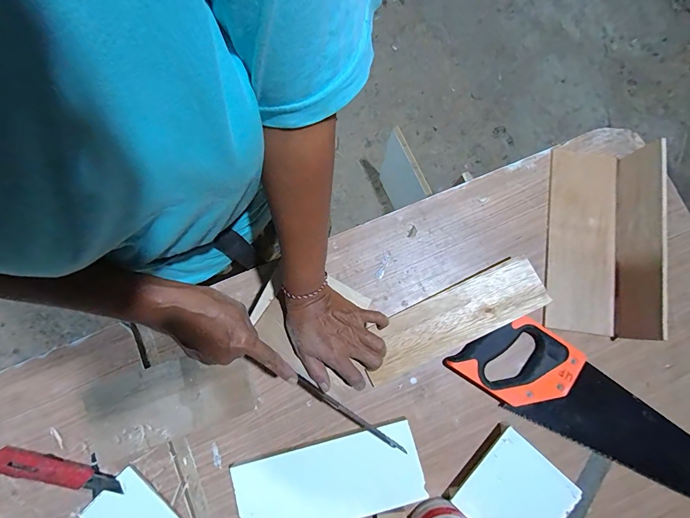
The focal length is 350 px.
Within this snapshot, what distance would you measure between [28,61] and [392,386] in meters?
0.459

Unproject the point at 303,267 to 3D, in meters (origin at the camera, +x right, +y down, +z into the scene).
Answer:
(-0.040, 0.008, 0.338)

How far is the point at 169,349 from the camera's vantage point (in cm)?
48.3

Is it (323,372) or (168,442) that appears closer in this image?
(323,372)

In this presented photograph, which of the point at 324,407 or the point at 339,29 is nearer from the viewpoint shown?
the point at 339,29

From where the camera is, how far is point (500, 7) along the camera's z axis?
1503 millimetres

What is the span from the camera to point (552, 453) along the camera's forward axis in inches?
18.43

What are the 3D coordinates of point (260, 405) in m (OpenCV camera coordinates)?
(-0.112, 0.194, 0.469)

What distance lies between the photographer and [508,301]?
0.470 meters

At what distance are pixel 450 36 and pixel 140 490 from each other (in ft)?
5.611

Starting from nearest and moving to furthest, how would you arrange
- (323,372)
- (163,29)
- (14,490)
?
1. (163,29)
2. (323,372)
3. (14,490)

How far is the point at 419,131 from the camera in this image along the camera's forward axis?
1.375 meters

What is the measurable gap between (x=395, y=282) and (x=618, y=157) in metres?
0.392

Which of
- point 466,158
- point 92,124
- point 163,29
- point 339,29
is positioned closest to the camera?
point 163,29

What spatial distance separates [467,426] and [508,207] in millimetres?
312

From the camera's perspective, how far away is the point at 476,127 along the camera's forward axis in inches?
54.15

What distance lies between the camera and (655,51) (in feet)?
4.599

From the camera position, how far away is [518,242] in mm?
517

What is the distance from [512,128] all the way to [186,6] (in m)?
1.464

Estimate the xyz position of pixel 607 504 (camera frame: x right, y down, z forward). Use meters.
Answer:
(0.342, 0.319, 0.461)

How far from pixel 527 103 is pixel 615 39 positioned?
0.472 m

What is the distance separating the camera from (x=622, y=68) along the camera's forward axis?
1.403 m

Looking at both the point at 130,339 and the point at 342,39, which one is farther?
the point at 130,339
